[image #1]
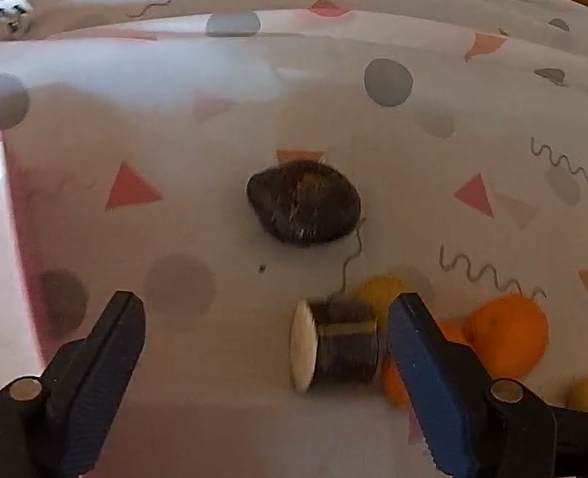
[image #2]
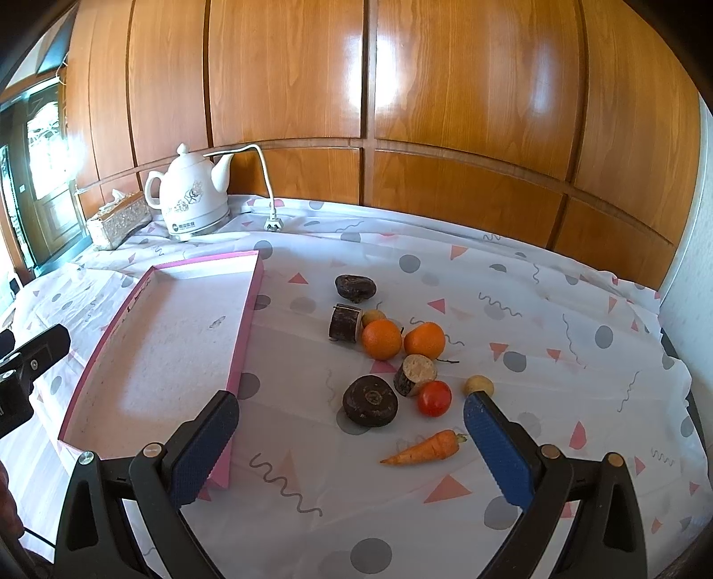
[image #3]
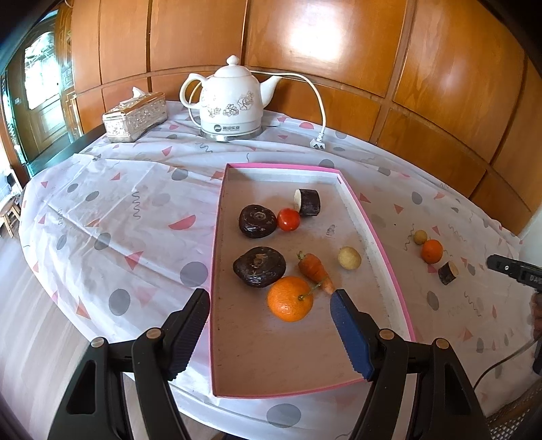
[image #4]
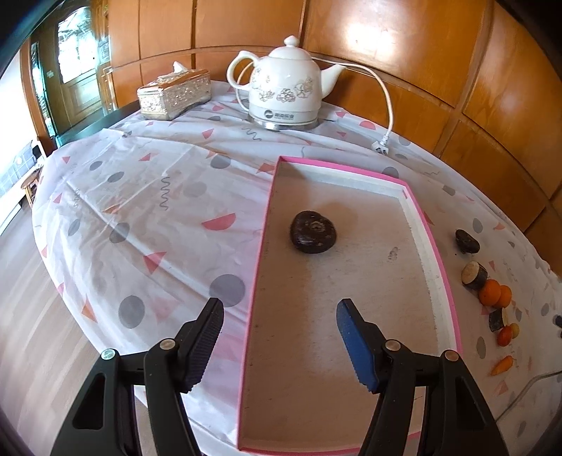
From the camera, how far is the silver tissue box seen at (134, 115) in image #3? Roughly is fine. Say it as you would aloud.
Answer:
thirty-nine centimetres
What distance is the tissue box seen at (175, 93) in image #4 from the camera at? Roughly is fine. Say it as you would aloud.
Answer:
thirty-seven centimetres
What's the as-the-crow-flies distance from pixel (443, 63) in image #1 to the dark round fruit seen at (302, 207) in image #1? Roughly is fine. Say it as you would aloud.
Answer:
fifteen centimetres
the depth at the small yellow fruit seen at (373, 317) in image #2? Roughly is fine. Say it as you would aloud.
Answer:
twenty-eight centimetres
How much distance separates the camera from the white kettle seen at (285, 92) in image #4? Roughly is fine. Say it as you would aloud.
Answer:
thirty-two centimetres
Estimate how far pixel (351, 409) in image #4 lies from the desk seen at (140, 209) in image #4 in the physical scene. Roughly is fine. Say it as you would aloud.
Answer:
thirty centimetres
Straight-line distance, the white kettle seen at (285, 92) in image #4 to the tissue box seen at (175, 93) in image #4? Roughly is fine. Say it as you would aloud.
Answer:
twenty-seven centimetres
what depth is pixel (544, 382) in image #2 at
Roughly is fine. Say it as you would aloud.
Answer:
twenty-four centimetres
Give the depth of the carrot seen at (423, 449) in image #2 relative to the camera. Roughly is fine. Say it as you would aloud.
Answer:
eighteen centimetres
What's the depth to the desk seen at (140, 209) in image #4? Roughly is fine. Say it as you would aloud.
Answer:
twenty-three centimetres
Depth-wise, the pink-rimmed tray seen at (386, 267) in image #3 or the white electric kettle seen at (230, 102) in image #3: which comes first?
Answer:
the pink-rimmed tray
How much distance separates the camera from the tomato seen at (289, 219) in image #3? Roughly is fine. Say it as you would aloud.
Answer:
twenty-five centimetres
